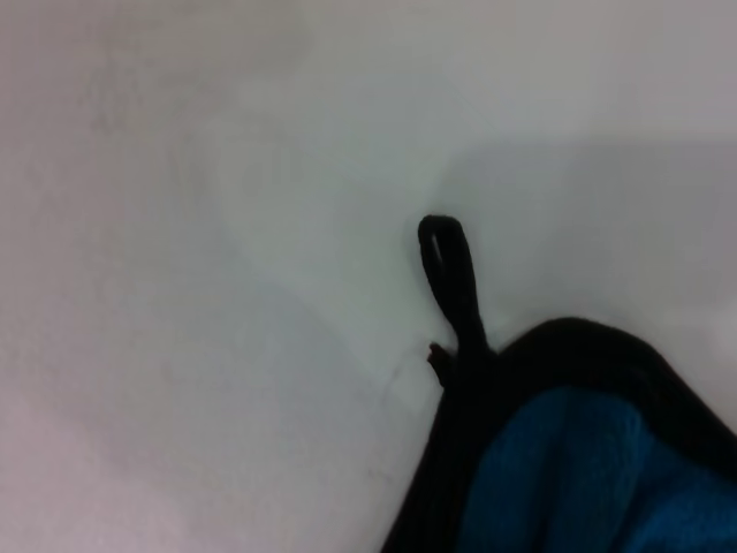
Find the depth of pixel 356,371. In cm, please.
The camera is 19.9 cm from pixel 356,371.
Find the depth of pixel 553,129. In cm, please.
The camera is 22.2 cm from pixel 553,129.
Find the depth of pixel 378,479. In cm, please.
The camera is 19.4 cm from pixel 378,479.
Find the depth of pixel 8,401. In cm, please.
The camera is 18.8 cm from pixel 8,401.
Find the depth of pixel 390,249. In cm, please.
The camera is 20.8 cm from pixel 390,249.
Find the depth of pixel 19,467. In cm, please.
The camera is 18.5 cm from pixel 19,467.
